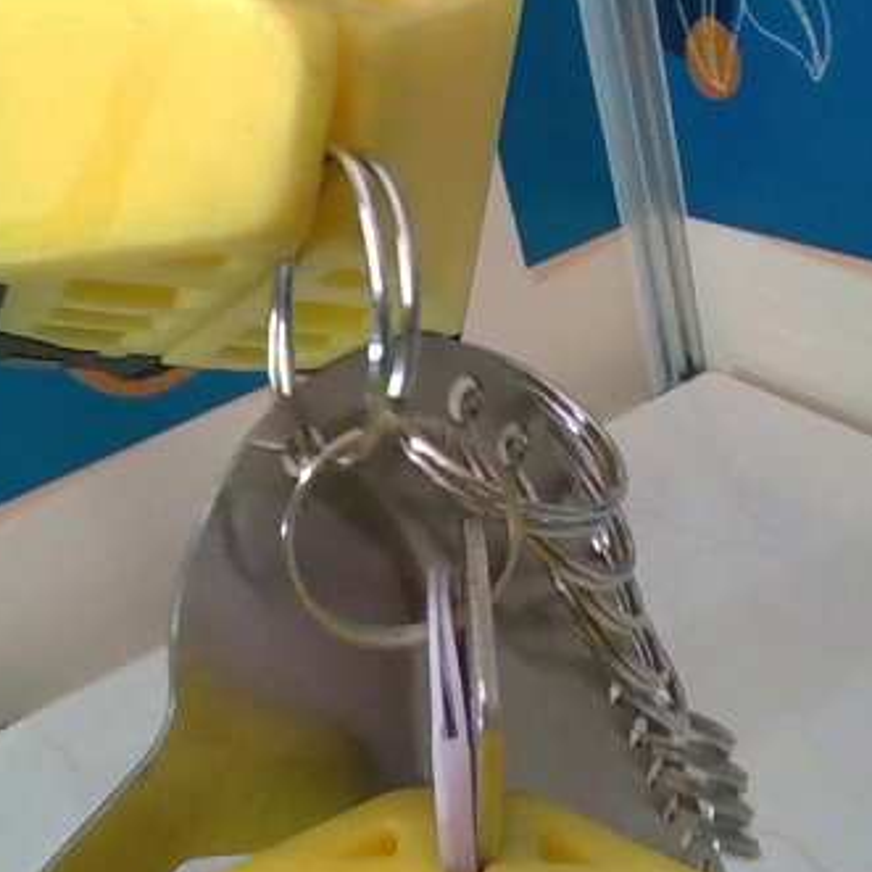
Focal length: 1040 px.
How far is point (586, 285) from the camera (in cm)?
90.6
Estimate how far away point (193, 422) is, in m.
0.784
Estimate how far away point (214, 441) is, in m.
0.797
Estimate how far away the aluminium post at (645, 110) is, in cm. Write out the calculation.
True size ≈ 5.7 cm
Opposite edges: (600, 119), (670, 106)
Size in the image = √((670 − 600)² + (119 − 106)²) = 71 px
Distance = focal length × true size / size in the image = 1040 × 5.7 / 71 = 83.5 cm
